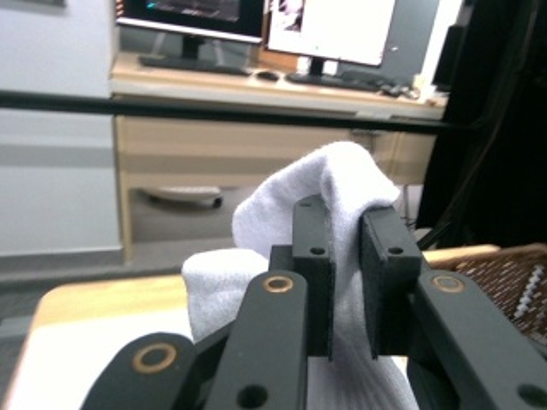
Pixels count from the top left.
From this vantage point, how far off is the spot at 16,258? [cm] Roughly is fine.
about 141 cm
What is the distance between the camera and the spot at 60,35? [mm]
about 1164 mm
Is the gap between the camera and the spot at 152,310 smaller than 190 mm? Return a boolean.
false
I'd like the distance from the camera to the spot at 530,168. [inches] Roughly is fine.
about 55 in
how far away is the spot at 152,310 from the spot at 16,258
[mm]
about 1236 mm
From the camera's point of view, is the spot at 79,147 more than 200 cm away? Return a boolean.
false
